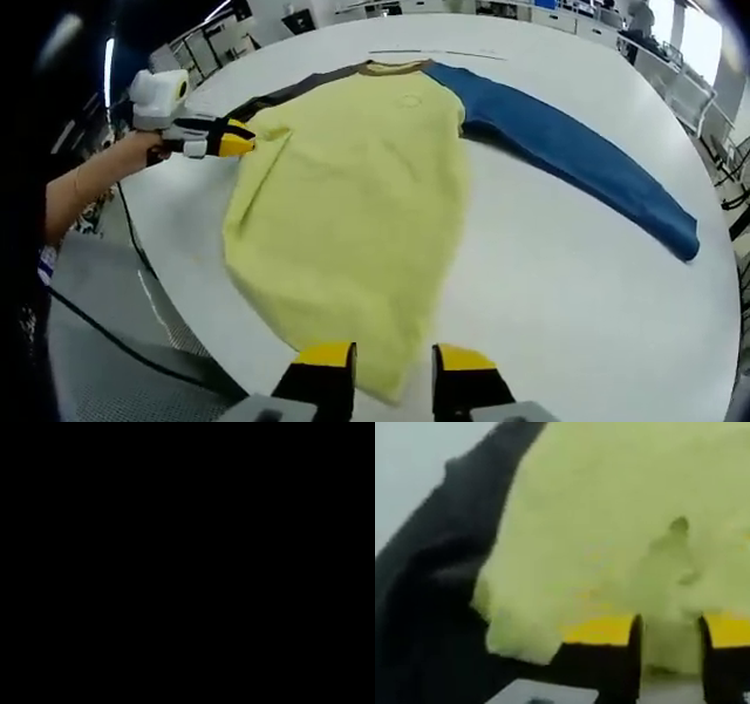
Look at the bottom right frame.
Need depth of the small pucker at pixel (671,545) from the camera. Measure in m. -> I'd estimate 0.152 meters.
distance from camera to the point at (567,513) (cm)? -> The camera is 18.4 centimeters from the point at (567,513).
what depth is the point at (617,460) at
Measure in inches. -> The depth is 7.9 inches.
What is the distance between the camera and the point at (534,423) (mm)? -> It's about 254 millimeters away.
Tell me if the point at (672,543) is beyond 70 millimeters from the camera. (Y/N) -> Y
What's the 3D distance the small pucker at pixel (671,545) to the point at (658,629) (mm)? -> About 50 millimeters.
